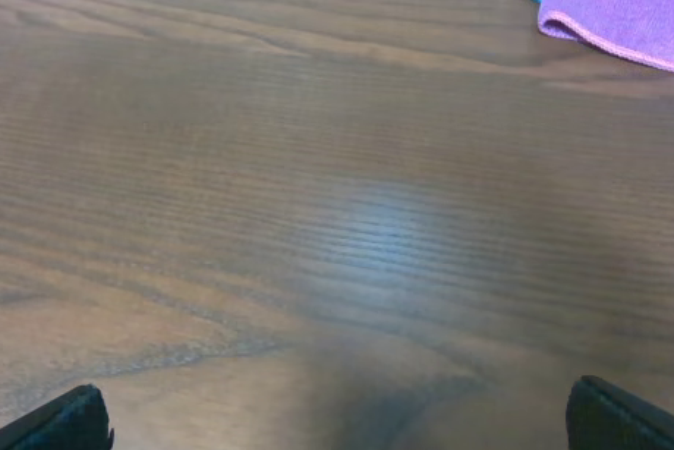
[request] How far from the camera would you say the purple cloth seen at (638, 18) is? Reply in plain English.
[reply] Measured from the camera, the purple cloth seen at (638, 18) is 274 millimetres away.
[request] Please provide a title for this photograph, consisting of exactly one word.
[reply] Woodgrain
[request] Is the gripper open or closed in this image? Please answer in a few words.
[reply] The gripper is open.
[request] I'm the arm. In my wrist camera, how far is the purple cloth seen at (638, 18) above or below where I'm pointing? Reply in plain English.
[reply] In end-effector coordinates, the vertical delta from the gripper's pointing axis to the purple cloth seen at (638, 18) is 77 millimetres up.
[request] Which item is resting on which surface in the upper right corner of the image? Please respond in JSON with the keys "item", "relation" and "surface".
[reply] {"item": "purple cloth", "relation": "on", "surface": "wooden table"}
